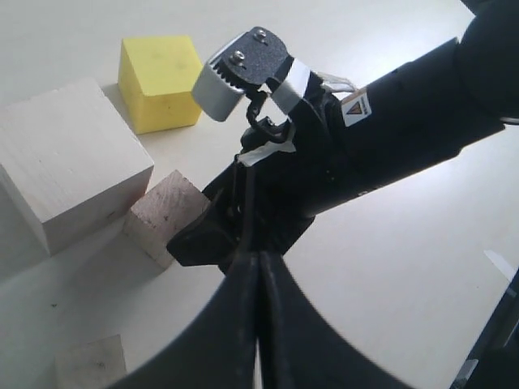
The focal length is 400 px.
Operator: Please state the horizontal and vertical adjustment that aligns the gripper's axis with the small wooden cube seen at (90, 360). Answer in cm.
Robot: To line the gripper up with the small wooden cube seen at (90, 360) in its own frame, it should move 10.5cm left and 12.2cm down.
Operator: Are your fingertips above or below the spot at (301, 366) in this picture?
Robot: In the picture, the fingertips are above the spot at (301, 366).
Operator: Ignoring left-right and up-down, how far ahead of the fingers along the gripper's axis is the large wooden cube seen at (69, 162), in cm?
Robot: Around 14.1cm to go.
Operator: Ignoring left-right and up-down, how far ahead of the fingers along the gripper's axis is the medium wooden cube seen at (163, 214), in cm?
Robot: Around 16.3cm to go.
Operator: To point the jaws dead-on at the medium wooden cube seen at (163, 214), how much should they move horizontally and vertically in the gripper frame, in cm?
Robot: Aligning the claw with the medium wooden cube seen at (163, 214) in the gripper's frame takes 7.1cm left and 5.7cm down.
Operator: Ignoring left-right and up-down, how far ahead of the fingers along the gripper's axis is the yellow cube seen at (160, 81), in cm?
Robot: Around 23.8cm to go.
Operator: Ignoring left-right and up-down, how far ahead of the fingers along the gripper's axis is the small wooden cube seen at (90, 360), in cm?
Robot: Around 9.2cm to go.
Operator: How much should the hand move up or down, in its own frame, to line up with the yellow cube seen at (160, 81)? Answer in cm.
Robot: The up/down offset of the yellow cube seen at (160, 81) from the tool axis, in the gripper's frame, is 2.9cm up.
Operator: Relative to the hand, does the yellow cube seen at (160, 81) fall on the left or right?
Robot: It's left for the yellow cube seen at (160, 81).
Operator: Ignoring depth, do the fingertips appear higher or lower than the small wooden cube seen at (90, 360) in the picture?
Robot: The fingertips are higher in the picture.
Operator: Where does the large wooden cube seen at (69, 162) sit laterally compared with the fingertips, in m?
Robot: For the large wooden cube seen at (69, 162): 0.121m left.
